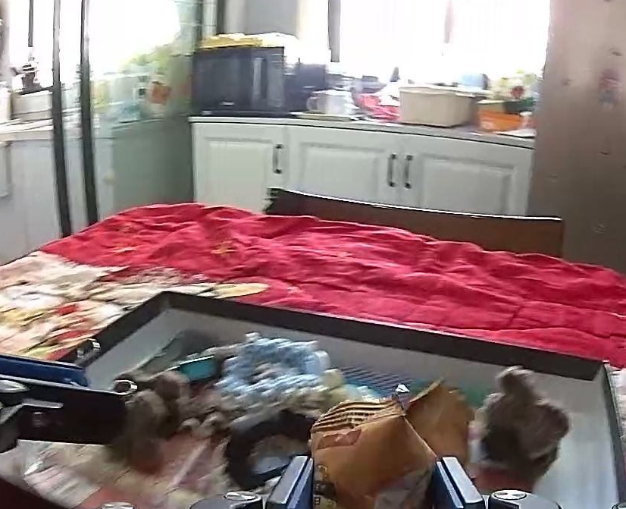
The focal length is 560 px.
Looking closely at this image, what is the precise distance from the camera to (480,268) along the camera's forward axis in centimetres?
57.5

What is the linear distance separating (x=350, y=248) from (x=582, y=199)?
0.932 m

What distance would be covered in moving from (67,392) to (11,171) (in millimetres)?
2965

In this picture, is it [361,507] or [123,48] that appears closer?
[361,507]

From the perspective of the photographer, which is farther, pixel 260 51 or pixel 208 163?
pixel 208 163

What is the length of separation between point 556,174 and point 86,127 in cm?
155.9

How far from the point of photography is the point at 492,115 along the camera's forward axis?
6.057ft

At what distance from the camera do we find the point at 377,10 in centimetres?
226.5

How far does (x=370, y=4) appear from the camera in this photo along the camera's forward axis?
7.450 ft

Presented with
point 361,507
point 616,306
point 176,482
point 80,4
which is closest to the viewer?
point 361,507

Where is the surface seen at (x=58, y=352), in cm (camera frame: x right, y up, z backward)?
(-19.8, -6.9, -40.2)

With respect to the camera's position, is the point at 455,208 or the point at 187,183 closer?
the point at 455,208

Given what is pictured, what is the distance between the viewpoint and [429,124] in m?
1.909

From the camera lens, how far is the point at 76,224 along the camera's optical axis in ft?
6.548

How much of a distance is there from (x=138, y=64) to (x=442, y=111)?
1.210 metres

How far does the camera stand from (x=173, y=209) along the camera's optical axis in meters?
0.761

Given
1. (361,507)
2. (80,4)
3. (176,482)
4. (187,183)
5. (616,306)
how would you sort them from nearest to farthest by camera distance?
(361,507)
(176,482)
(616,306)
(80,4)
(187,183)

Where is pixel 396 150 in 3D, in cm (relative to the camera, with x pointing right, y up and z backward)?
(27.5, 35.3, -187.5)

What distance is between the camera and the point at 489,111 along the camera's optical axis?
6.095 ft

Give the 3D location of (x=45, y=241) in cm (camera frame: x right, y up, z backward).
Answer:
(-134.2, 10.0, -261.3)

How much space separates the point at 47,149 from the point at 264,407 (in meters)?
2.566

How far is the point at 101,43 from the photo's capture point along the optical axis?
1.937 meters

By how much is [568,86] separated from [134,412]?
1.295 metres
